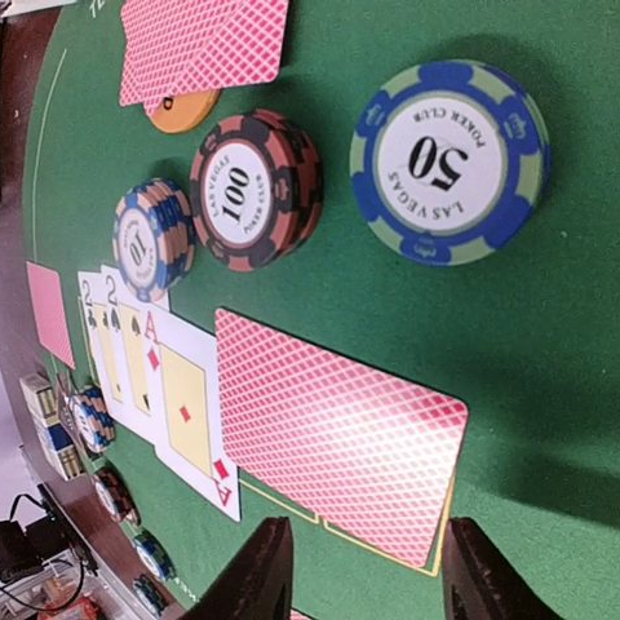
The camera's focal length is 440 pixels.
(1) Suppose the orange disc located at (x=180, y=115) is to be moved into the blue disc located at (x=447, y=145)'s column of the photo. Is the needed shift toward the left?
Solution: No
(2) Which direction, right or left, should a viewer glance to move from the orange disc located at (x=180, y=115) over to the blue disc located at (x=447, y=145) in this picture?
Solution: Right
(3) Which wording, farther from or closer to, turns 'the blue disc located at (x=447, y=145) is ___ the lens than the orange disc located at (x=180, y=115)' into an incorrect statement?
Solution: Farther from
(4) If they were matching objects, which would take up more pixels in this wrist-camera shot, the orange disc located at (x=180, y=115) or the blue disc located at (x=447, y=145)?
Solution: The blue disc
